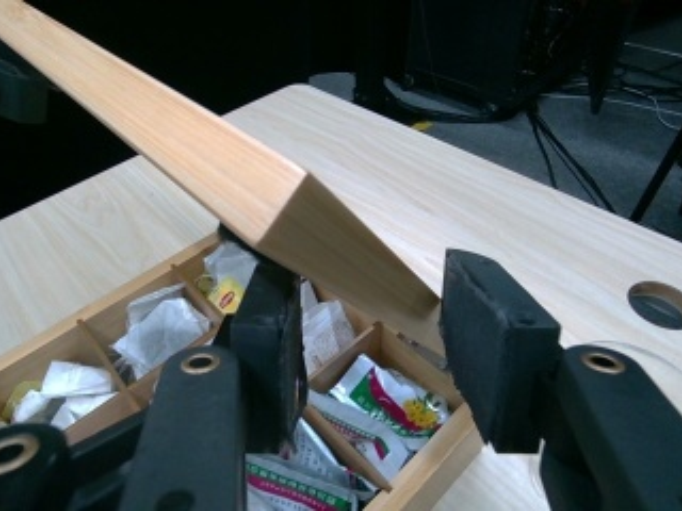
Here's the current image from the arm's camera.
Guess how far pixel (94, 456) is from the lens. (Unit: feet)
0.2 ft.
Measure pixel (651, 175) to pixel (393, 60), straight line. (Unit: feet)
3.2 ft.
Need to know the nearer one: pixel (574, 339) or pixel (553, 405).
Pixel (553, 405).
